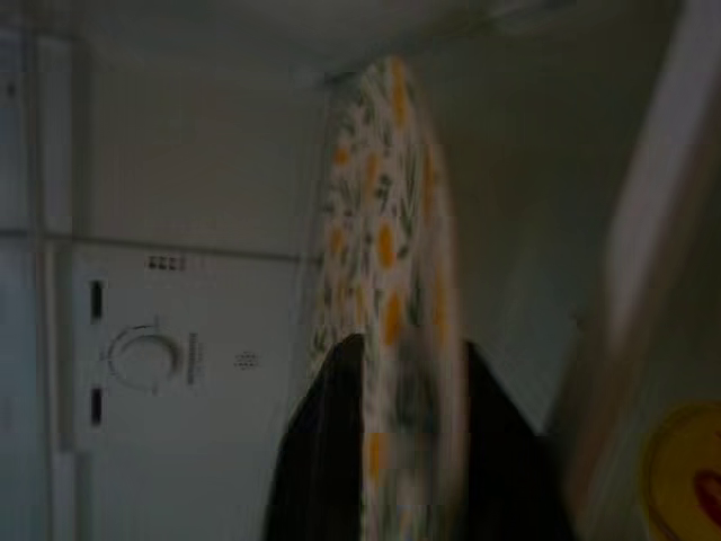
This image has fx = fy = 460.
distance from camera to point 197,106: 30.4 cm
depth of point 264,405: 36.8 cm
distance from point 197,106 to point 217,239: 9.1 cm
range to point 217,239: 32.7 cm
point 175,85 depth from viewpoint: 29.7 cm
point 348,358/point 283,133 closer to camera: Point 348,358
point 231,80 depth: 30.5 cm
